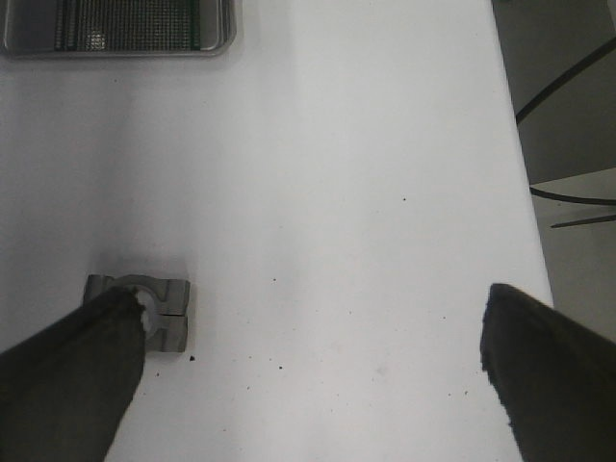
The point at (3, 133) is 0 millimeters above the work surface.
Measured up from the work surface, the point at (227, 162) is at 0 millimeters.
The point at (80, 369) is 189 millimeters above the work surface.
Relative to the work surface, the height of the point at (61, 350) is 194 millimeters.
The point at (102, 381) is 181 millimeters above the work surface.
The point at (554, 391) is 196 millimeters above the work surface.
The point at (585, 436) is 202 millimeters above the work surface.
